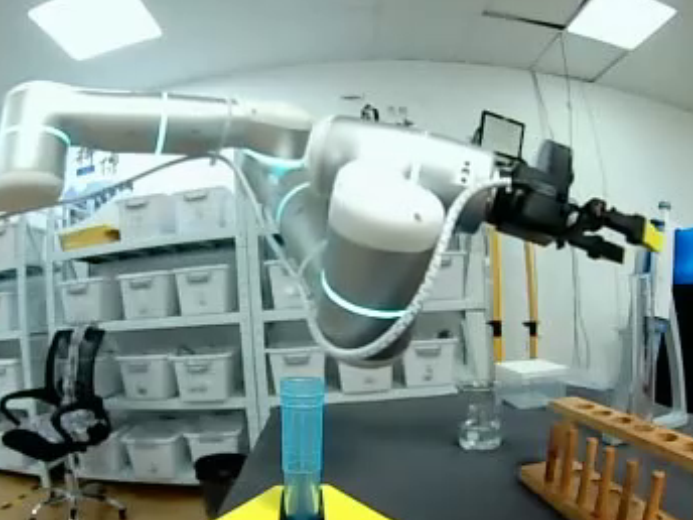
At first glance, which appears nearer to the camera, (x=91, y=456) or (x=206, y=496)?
(x=206, y=496)

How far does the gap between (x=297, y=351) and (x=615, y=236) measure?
2368 mm

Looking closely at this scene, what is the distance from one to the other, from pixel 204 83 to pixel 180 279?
1.510m

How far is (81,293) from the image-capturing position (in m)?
1.916

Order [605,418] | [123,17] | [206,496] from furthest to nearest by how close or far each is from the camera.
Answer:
[123,17], [206,496], [605,418]

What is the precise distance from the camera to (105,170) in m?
2.575

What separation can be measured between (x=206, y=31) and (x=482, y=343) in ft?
8.095

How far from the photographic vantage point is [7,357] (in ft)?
7.150

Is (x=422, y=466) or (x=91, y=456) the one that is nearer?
(x=422, y=466)

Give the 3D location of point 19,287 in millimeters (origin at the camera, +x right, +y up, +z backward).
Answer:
(-1864, -71, -1918)

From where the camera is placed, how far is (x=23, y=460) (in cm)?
182.8

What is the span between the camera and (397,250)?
33.3 cm

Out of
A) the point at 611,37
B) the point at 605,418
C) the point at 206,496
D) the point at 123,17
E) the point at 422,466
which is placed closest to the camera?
the point at 605,418

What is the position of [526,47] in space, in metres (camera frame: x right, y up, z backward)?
(1.250, 1.507, -2.492)

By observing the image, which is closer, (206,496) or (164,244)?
(206,496)

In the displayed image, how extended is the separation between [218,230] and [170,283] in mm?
366

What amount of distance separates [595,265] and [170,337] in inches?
110.22

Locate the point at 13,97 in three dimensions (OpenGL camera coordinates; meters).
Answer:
(-0.453, 0.259, -0.434)

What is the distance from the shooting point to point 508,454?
0.462 metres

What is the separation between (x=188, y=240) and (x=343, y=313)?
6.059 ft

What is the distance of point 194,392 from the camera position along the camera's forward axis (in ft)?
6.190

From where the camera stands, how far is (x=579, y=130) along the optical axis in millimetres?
2741

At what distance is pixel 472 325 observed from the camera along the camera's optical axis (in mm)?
2391
